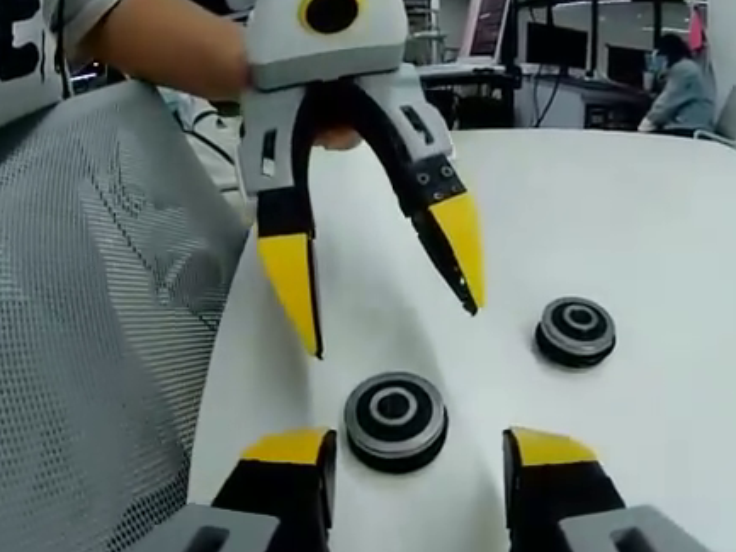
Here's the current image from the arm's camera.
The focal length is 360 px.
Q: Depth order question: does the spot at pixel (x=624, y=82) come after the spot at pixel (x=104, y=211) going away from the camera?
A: Yep.
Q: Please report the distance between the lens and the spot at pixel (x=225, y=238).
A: 30.6 cm.
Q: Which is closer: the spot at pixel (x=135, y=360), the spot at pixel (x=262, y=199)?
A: The spot at pixel (x=262, y=199).
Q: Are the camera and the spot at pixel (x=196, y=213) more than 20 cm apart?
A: Yep.
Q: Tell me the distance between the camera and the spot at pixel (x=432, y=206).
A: 14.2 cm.
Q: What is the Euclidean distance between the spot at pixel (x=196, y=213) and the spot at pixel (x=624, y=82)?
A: 335.8 cm.
